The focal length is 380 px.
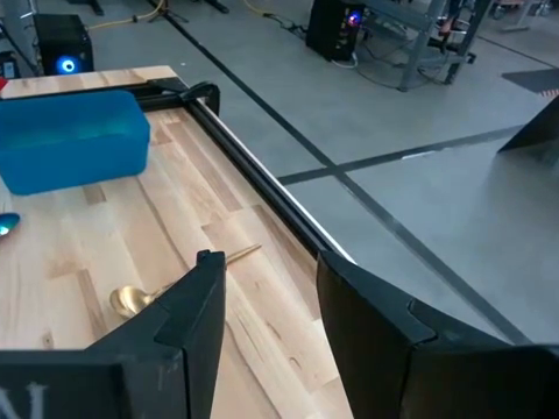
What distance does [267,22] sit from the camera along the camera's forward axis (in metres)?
4.097

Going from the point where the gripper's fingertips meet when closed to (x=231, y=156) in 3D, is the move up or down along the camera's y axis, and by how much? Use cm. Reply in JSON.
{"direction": "up", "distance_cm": 9.6}

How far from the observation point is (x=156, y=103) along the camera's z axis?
62.9 centimetres

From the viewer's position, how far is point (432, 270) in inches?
65.70

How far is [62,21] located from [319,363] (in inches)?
87.21

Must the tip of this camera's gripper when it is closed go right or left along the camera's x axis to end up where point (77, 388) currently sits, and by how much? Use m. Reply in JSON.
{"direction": "left", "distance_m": 0.018}

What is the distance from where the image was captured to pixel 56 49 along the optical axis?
5.545ft

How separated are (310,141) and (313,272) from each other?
6.460ft

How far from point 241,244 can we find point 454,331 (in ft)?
1.228

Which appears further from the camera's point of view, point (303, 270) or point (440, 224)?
point (440, 224)

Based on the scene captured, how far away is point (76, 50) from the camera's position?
67.88 inches

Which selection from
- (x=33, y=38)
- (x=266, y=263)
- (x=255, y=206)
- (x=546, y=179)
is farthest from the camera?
(x=546, y=179)

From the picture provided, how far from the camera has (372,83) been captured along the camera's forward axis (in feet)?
10.444

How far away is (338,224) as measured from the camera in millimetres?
1792

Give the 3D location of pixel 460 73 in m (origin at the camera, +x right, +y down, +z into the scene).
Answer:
(1.661, -1.253, 3.635)

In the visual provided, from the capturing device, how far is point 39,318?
0.320 metres

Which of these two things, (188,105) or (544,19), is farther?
(544,19)

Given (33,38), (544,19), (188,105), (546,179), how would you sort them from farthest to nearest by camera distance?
(544,19) > (546,179) > (33,38) > (188,105)

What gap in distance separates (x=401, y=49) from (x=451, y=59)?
1.641 ft

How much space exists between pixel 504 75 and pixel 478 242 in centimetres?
266.7

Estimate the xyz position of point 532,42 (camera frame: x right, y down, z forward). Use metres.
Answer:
(2.961, -1.964, 4.695)

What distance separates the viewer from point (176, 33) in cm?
347.2

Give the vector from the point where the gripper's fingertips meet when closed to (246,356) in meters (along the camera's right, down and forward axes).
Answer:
(-0.030, 0.112, 0.223)

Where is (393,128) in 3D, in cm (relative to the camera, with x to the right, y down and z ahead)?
(75.3, -54.3, 261.4)

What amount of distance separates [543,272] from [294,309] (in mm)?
1814

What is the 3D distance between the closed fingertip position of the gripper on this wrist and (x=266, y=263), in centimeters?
31.3

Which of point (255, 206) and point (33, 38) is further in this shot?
point (33, 38)
